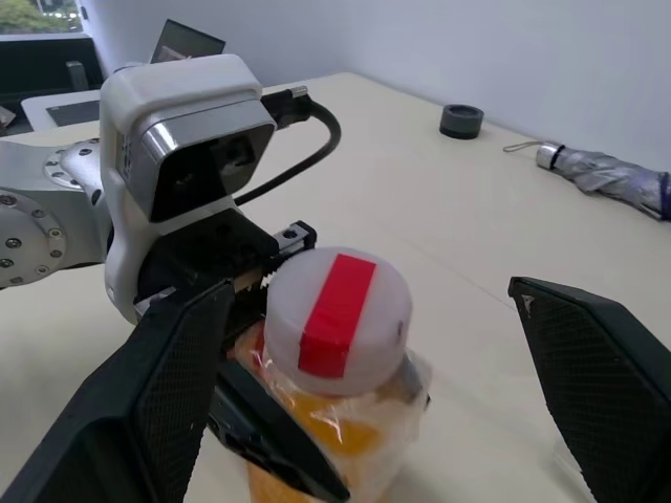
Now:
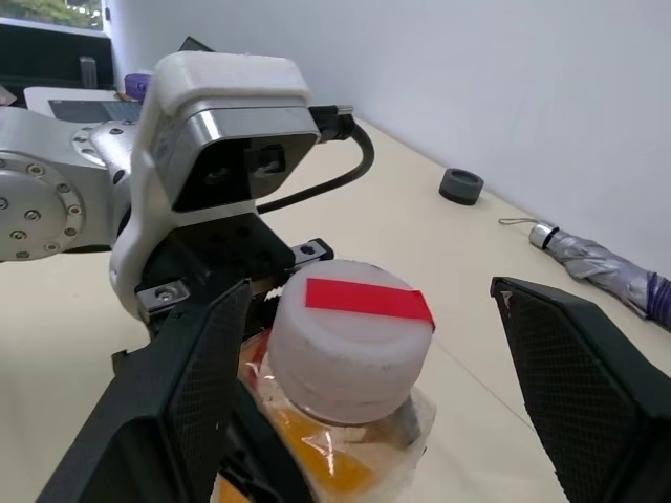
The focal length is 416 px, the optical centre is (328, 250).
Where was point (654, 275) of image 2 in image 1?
[666, 174]
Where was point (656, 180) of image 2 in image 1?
[661, 77]
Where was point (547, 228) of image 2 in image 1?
[553, 148]
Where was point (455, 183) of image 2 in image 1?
[454, 119]
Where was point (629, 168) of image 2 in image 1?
[631, 69]
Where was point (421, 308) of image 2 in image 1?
moved
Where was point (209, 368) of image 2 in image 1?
on the gripper
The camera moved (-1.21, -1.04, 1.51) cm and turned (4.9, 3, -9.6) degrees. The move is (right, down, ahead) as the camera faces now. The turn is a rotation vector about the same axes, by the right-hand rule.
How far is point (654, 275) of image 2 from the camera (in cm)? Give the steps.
In image 1: (666, 174)
Lens distortion: too large to triangulate
Estimated depth ≈ 49.3 cm
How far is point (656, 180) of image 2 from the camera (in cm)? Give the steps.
In image 1: (661, 77)
Lens distortion: too large to triangulate
Estimated depth ≈ 55.4 cm
